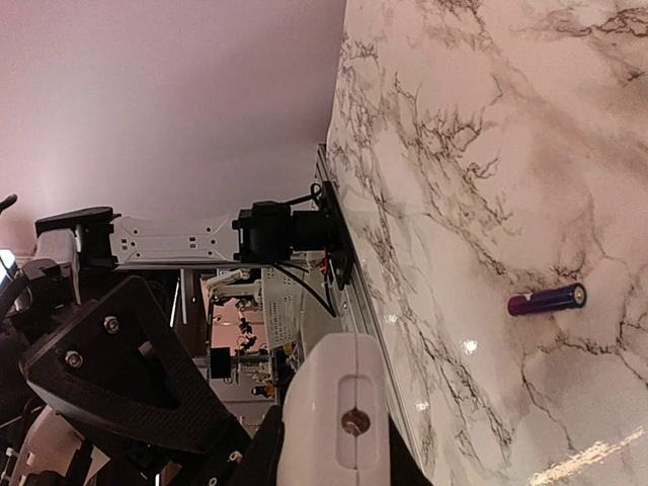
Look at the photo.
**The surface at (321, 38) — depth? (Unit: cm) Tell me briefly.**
The surface at (321, 38) sits 51.8 centimetres from the camera.

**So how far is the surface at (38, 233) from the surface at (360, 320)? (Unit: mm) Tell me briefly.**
The distance separating the surface at (38, 233) and the surface at (360, 320) is roughly 458 millimetres.

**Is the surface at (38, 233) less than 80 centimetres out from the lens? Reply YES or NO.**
YES

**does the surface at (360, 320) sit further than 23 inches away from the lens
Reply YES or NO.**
NO

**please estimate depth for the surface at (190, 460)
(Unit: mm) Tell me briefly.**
Relative to the camera, the surface at (190, 460) sits at a depth of 160 millimetres.

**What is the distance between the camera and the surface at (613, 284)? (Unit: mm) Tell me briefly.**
The range from the camera to the surface at (613, 284) is 97 millimetres.

